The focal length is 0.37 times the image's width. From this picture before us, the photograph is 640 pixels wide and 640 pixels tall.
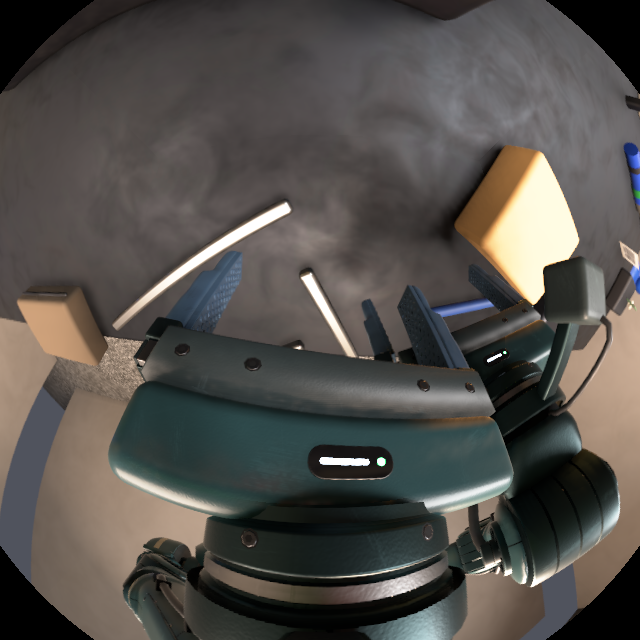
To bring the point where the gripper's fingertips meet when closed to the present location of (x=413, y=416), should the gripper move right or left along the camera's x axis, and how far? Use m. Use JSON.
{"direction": "right", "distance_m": 0.022}

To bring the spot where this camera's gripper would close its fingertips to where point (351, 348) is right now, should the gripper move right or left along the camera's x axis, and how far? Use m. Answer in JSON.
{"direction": "right", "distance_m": 0.038}

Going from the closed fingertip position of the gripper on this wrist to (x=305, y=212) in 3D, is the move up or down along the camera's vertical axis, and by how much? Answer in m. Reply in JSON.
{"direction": "up", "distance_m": 0.075}

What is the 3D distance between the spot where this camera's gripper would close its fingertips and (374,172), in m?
0.124

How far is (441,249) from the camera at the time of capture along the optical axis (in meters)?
0.239

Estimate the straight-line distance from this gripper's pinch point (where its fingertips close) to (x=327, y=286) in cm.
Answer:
11.1

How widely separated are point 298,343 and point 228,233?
162 mm

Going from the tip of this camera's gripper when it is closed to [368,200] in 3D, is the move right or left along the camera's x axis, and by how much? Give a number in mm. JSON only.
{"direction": "right", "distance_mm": 43}

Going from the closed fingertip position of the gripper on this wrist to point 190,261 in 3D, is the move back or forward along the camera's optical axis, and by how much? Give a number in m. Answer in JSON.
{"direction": "forward", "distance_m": 0.057}

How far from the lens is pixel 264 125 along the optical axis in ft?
0.486

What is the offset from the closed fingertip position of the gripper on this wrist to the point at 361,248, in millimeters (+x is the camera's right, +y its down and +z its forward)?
(40, -48, 84)

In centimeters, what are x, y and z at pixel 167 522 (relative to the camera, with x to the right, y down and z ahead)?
(-107.3, 142.5, 96.6)

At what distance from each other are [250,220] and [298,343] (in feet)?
0.541

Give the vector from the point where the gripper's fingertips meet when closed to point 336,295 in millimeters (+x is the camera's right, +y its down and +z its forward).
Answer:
(16, -2, 120)

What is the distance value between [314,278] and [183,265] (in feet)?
0.450

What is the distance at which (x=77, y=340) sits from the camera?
0.216 meters

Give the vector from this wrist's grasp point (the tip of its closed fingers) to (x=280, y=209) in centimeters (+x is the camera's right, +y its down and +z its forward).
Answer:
(-3.8, -7.0, 3.7)

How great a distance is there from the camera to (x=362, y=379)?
0.063 meters

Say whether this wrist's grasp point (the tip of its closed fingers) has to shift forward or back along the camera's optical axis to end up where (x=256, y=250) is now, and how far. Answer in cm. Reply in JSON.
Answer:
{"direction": "forward", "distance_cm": 7.5}

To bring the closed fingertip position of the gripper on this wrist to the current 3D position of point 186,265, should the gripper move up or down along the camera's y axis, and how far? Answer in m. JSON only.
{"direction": "up", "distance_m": 0.030}
